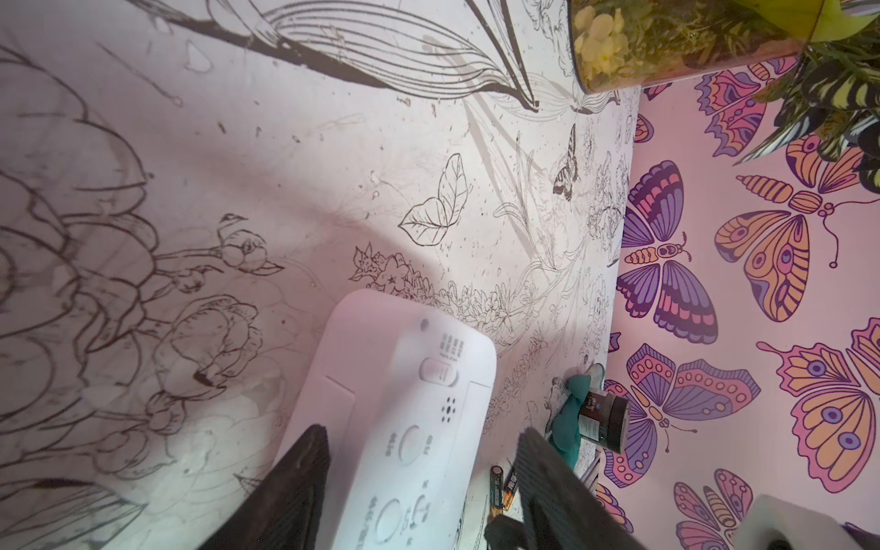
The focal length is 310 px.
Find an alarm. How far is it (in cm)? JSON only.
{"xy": [404, 371], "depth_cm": 10.2}
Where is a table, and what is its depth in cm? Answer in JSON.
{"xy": [238, 142], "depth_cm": 10.2}
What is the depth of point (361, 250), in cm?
14.2
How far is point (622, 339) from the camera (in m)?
0.620
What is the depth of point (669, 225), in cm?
59.2
